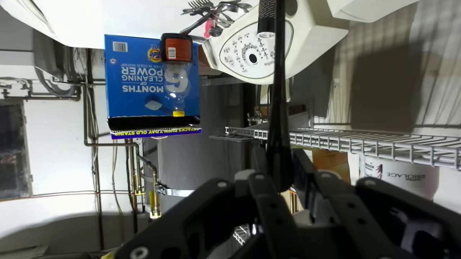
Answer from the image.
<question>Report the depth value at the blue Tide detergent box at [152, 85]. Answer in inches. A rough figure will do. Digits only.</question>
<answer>34</answer>
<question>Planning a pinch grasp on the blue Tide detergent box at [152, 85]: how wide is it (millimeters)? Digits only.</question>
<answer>288</answer>
